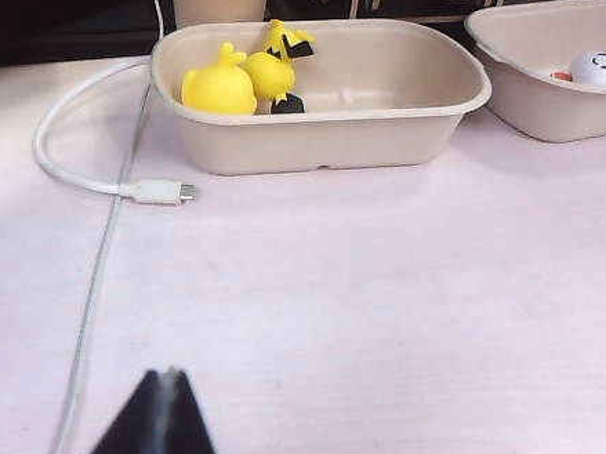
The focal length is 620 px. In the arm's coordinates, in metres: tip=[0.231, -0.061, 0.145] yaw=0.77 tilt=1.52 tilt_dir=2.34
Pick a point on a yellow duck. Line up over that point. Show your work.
Yellow duck: at (220, 87)
Where the gripper would land: below the image
Error right in the image ≈ 0.003 m
Error up in the image ≈ 0.235 m
Image right, in the arm's axes = (cos(yaw), sin(yaw)) = (cos(0.77), sin(0.77)) = (0.718, 0.696)
Image up, in the arm's axes = (-sin(yaw), cos(yaw)) = (-0.696, 0.718)
Move = error right · image right + error up · image up = 0.003 · (0.718, 0.696) + 0.235 · (-0.696, 0.718) = (-0.161, 0.171) m
Goal = tip + move = (0.231, -0.061) + (-0.161, 0.171) = (0.070, 0.110) m
Length of the move = √((-0.161)² + 0.171²) = 0.235 m
Lined up to begin with (within 0.02 m)? 0.235 ≥ 0.02, so no
